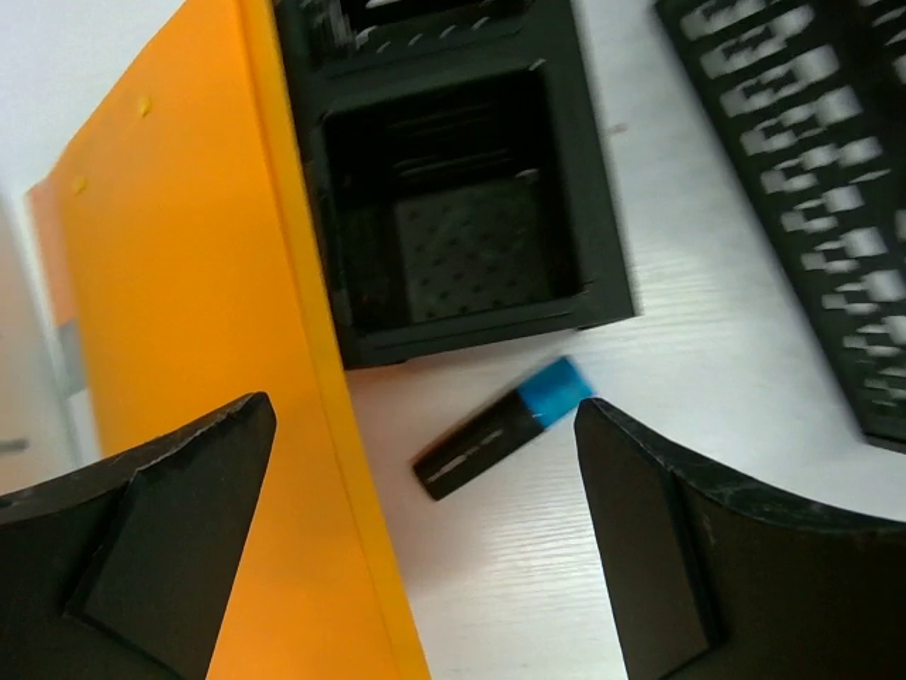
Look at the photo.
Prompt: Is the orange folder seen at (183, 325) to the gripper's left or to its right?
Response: left

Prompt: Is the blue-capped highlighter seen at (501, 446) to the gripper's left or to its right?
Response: right

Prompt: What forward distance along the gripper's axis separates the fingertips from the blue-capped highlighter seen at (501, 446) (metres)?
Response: 0.062 metres

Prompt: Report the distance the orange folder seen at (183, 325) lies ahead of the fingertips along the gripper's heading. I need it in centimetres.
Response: 6.8 centimetres

